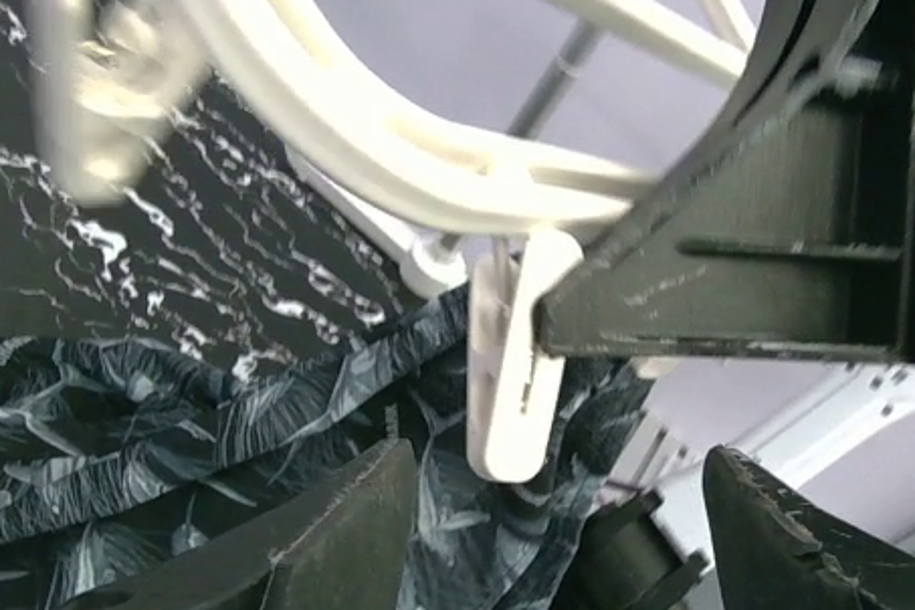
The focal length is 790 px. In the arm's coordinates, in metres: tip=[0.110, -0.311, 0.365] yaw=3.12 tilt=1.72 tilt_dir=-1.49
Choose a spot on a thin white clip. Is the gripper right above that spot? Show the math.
Thin white clip: pixel (516, 362)
Spot straight below the gripper: below the picture
Offset right in the picture ≈ -0.010 m
Offset up in the picture ≈ 0.030 m
Picture right, in the arm's axes = (cos(yaw), sin(yaw)) = (cos(3.12), sin(3.12)) = (-1.000, 0.022)
Picture up, in the arm's axes = (-sin(yaw), cos(yaw)) = (-0.022, -1.000)
Move = offset right × picture right + offset up × picture up = -0.010 × (-1.000, 0.022) + 0.030 × (-0.022, -1.000) = (0.009, -0.030) m
Target = tip + move = (0.110, -0.311) + (0.009, -0.030) = (0.119, -0.341) m
Length of the move = √(0.009² + (-0.030)²) = 0.031 m
Lined up (within 0.02 m)? 0.031 ≥ 0.02, so no
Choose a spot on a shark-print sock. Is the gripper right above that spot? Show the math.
Shark-print sock: pixel (124, 465)
Spot straight below the gripper: below the picture
Offset right in the picture ≈ -0.081 m
Offset up in the picture ≈ 0.193 m
Picture right, in the arm's axes = (cos(yaw), sin(yaw)) = (cos(3.12), sin(3.12)) = (-1.000, 0.022)
Picture up, in the arm's axes = (-sin(yaw), cos(yaw)) = (-0.022, -1.000)
Move = offset right × picture right + offset up × picture up = -0.081 × (-1.000, 0.022) + 0.193 × (-0.022, -1.000) = (0.077, -0.195) m
Target = tip + move = (0.110, -0.311) + (0.077, -0.195) = (0.187, -0.506) m
Length of the move = √(0.077² + (-0.195)²) = 0.210 m
Lined up (within 0.02 m)? 0.210 ≥ 0.02, so no
